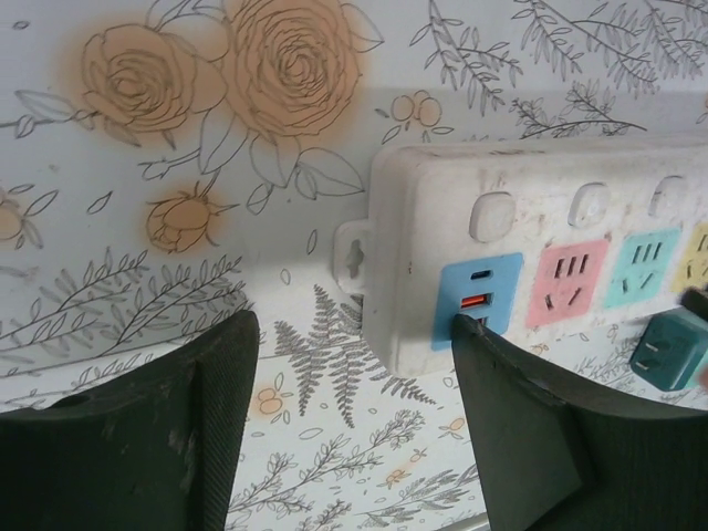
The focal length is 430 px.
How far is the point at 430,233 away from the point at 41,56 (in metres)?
0.109

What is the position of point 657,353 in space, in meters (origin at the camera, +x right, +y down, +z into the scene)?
(0.183, 0.052, 0.255)

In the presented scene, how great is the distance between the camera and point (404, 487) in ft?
0.767

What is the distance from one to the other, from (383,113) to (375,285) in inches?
2.28

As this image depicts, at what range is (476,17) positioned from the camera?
0.455 ft

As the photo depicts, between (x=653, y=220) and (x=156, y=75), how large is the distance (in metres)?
0.181

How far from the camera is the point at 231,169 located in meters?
0.130

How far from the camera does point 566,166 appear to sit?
0.459 ft

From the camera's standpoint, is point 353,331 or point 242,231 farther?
point 353,331

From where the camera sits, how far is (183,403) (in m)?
0.086

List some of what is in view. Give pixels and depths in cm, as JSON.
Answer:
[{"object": "teal plug", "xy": [666, 350], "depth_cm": 25.1}, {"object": "power strip", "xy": [553, 199], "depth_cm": 14.2}]

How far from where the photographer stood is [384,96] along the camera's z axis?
0.454 feet

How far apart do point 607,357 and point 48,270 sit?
0.924ft

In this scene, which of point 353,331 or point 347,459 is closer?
point 353,331

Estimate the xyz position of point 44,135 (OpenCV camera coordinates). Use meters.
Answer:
(-0.078, -0.033, 0.109)

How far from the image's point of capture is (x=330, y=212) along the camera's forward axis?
148 millimetres

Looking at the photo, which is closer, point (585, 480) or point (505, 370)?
point (585, 480)

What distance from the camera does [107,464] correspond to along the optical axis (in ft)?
0.200
